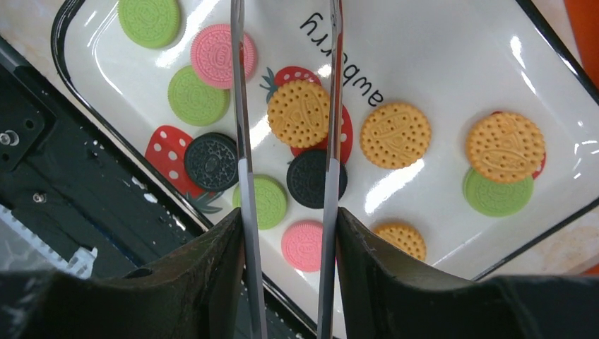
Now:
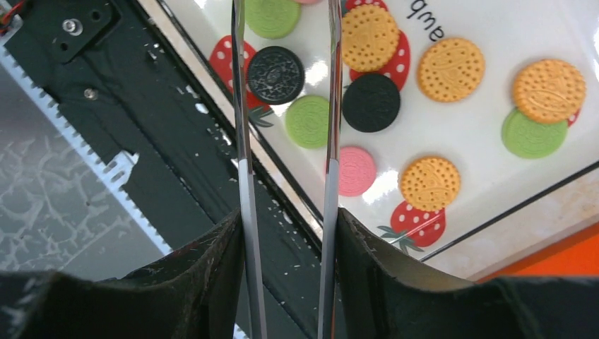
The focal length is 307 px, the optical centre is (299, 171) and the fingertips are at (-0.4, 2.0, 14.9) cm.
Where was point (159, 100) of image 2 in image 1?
[108, 194]
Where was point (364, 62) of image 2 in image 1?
[301, 139]
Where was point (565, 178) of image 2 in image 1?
[542, 233]
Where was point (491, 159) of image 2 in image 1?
[456, 220]
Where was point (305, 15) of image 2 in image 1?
[234, 97]
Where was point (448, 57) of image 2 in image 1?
[390, 124]
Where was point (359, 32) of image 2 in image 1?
[291, 110]
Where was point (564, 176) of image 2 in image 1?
[540, 231]
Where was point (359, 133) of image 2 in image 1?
[310, 210]
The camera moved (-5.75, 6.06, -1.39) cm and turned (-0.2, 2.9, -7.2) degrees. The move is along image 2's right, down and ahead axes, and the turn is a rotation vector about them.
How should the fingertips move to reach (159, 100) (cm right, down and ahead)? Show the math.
In image 1: (108, 194)
Lens distortion: small
With the camera's turn undone = (108, 194) rotated by (0.2, -2.9, 7.2) degrees = (84, 168)
Shift in x = 84 - 159 = -75 px
Pixels from centre = 84 - 299 = -215 px
Depth = (focal length * move right - pixels from centre * move ahead) / shift = (307 * (-5.75) - (-215) * (-1.39)) / (-75) = (-1765.25 - 298.85) / (-75) = -2064.1 / (-75) = 27.5 cm
Right of the camera = (x - centre x) * depth / focal length = (159 - 299) * 27.5 / 307 = -12.5 cm
Down from the camera = (y - centre y) * depth / focal length = (100 - 171) * 27.5 / 307 = -6.4 cm
From the fingertips = (right, down, depth) - fingertips = (-12.5, -6.4, 27.5) - (-0.4, 2.0, 14.9) = (-12.1, -8.4, 12.6) cm
Between the fingers? no
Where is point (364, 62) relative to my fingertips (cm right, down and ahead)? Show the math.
In image 1: (301, 139)
Lens distortion: small
With the camera's turn undone = (301, 139) rotated by (0.2, -2.9, 7.2) degrees = (290, 137)
Shift in y = 137 - 62 = 75 px
Pixels from centre = 137 - 171 = -34 px
Depth = (focal length * move down - pixels from centre * move ahead) / shift = (307 * 6.06 - (-34) * (-1.39)) / 75 = (1860.42 - 47.26) / 75 = 1813.16 / 75 = 24.2 cm
Right of the camera = (x - centre x) * depth / focal length = (364 - 299) * 24.2 / 307 = 5.1 cm
Down from the camera = (y - centre y) * depth / focal length = (62 - 171) * 24.2 / 307 = -8.6 cm
From the fingertips = (right, down, depth) - fingertips = (5.1, -8.6, 24.2) - (-0.4, 2.0, 14.9) = (5.5, -10.6, 9.3) cm
Between the fingers? no
